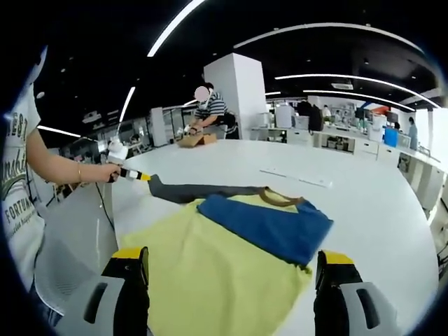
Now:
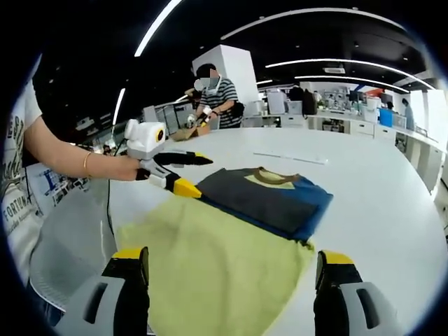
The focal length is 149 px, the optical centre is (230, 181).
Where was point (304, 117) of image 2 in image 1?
[310, 133]
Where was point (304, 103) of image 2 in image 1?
[311, 118]
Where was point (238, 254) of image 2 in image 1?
[241, 273]
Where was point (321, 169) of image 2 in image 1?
[324, 193]
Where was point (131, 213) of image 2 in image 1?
[135, 220]
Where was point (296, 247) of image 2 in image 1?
[295, 270]
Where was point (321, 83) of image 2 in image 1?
[329, 98]
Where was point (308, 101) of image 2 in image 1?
[315, 117]
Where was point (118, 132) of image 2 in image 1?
[124, 130]
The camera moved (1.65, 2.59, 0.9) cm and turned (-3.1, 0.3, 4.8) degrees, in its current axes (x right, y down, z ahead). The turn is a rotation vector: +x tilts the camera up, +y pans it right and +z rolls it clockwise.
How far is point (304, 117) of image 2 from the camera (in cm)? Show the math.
In image 1: (310, 133)
Lens distortion: too large to triangulate
Depth by eye ≈ 193.2 cm
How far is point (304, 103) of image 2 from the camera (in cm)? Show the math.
In image 1: (311, 118)
Lens distortion: too large to triangulate
Depth by eye ≈ 185.3 cm
